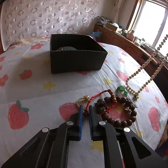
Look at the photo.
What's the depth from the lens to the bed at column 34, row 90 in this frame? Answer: ~13.1 cm.
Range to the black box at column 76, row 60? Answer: ~16.3 cm.
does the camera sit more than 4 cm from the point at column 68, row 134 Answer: Yes.
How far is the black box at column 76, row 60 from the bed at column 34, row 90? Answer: ~10.6 cm.
